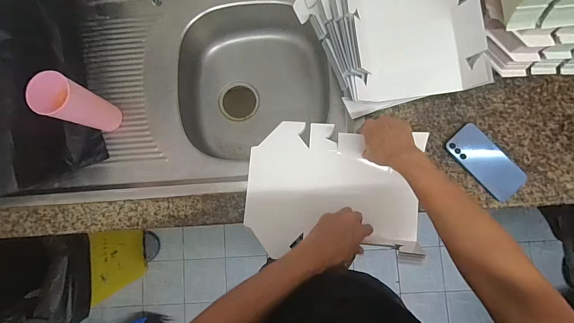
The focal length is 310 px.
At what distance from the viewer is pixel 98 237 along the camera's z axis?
3.550 ft

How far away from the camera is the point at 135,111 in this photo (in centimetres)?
71.3

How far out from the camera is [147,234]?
1.423m

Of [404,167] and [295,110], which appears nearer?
[404,167]

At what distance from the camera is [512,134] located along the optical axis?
63.8 cm

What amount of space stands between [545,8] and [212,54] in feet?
2.216

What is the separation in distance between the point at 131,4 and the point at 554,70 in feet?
3.137

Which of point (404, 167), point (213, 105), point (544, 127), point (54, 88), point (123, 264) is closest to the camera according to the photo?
point (404, 167)

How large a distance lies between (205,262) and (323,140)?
1085mm

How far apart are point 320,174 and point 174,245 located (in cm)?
108.2

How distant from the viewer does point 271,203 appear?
2.104ft

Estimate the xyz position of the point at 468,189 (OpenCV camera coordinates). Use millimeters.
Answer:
(367, 58, 630)

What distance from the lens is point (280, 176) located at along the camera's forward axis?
0.647 metres

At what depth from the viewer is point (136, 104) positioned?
725 mm

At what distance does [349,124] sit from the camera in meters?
0.664

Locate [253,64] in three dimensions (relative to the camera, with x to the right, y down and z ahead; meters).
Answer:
(-0.089, -0.258, 0.824)

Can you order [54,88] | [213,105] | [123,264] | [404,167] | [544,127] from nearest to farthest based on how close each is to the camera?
[404,167], [54,88], [544,127], [213,105], [123,264]

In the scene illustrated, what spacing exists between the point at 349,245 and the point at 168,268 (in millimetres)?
1211

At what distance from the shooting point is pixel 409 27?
0.653m

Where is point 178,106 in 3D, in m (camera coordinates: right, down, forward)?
(-0.245, -0.125, 0.702)

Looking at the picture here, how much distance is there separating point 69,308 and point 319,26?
100.8 centimetres

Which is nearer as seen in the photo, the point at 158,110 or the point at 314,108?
the point at 158,110

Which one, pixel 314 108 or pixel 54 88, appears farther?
pixel 314 108
